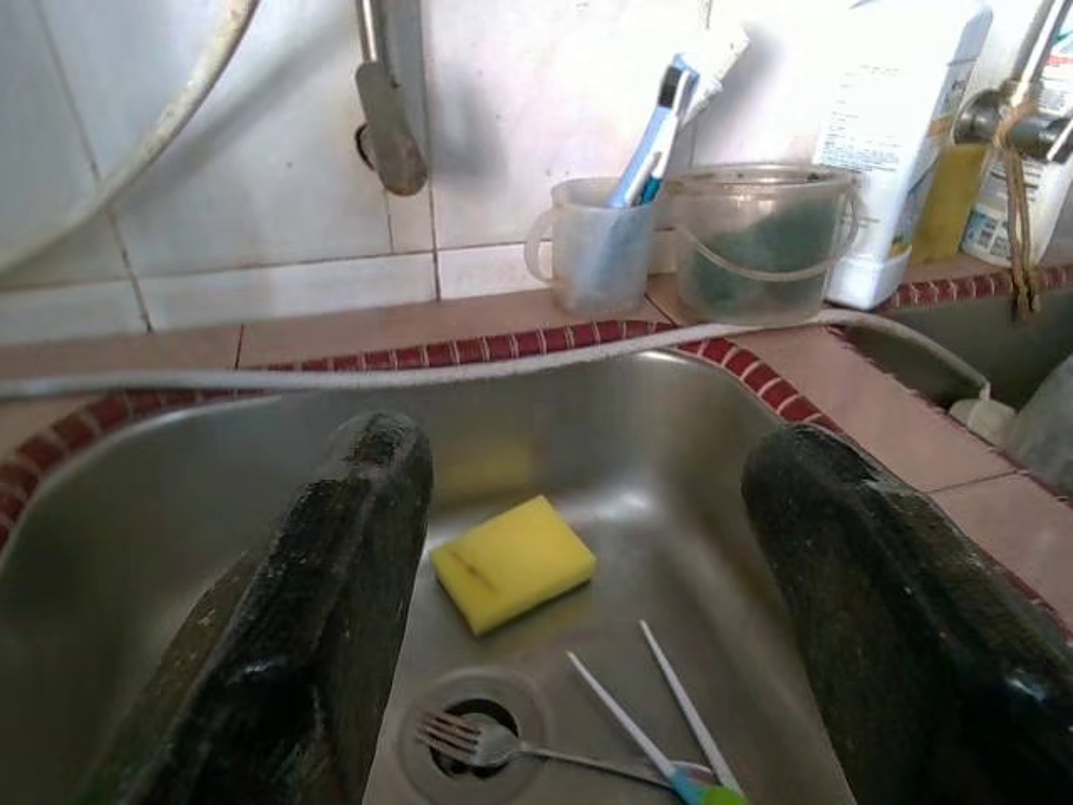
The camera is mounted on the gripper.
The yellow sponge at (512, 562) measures 3.8 in across.
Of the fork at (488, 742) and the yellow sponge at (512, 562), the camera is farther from the yellow sponge.
